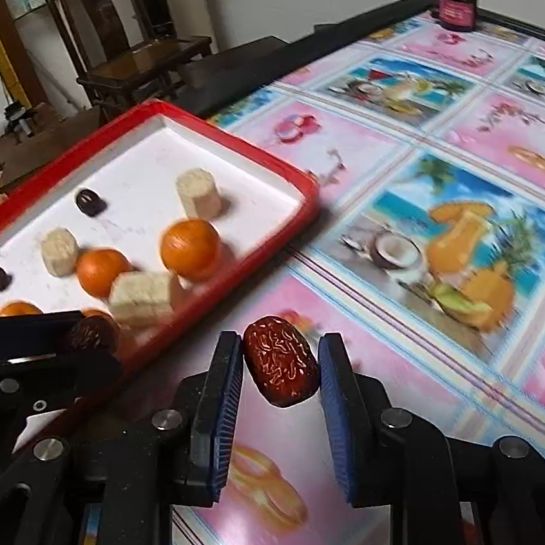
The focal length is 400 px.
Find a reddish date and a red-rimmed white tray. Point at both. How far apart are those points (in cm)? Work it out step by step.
Reddish date: at (279, 358), depth ~ 11.3 cm
Red-rimmed white tray: at (132, 160), depth ~ 33.2 cm
Offset in the image plane ~ 16.8 cm
Depth offset = 33.2 - 11.3 = 21.9 cm
Total distance = sqrt(offset in the image plane**2 + depth offset**2) = sqrt(16.8**2 + 21.9**2) = 27.6 cm
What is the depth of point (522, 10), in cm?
91.7
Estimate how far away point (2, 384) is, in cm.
10.0
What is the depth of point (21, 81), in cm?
150.7
